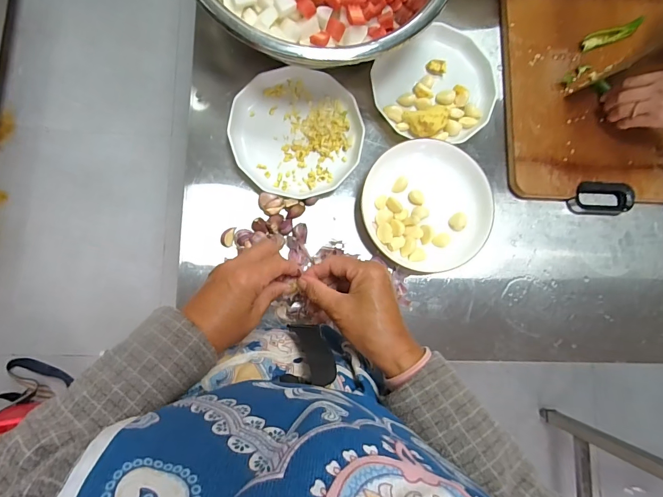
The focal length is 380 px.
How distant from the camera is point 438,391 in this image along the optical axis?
1.092ft

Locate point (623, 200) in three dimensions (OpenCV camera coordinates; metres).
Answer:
(0.477, -0.080, 0.661)

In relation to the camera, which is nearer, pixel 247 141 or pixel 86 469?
pixel 86 469

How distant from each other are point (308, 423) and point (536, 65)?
68.5cm

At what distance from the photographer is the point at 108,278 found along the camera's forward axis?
1.291 m

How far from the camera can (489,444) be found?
322mm

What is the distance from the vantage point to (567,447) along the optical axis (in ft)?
4.327

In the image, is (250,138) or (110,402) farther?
(250,138)

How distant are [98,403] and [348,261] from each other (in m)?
0.252

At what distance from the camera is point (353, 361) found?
38.6cm

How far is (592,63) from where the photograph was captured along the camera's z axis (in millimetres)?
648

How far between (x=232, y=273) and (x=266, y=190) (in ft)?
0.741

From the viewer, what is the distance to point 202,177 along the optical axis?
1.814ft

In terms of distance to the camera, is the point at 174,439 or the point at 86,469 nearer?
the point at 86,469

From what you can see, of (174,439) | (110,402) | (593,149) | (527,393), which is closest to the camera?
(174,439)

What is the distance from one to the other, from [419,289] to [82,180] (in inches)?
49.10

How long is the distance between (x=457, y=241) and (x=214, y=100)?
0.437 meters

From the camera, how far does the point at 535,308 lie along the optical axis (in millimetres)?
623

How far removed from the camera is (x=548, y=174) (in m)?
0.629

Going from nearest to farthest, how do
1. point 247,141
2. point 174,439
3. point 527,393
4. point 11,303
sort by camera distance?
point 174,439, point 247,141, point 11,303, point 527,393

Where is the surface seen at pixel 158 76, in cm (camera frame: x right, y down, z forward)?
(-61.3, -60.6, 127.6)

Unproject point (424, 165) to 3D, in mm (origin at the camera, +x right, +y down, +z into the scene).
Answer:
(138, -125, 577)

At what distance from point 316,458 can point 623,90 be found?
710 mm
